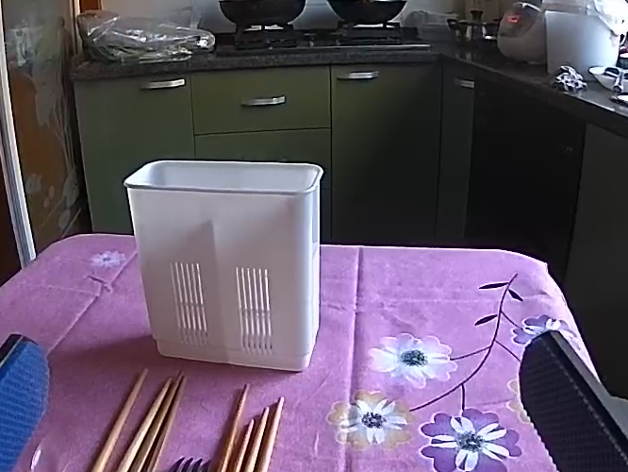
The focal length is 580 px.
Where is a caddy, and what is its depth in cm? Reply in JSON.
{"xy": [230, 264], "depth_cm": 42.9}
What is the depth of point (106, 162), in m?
1.98
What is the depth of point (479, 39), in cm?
206.4
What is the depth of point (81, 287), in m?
0.60
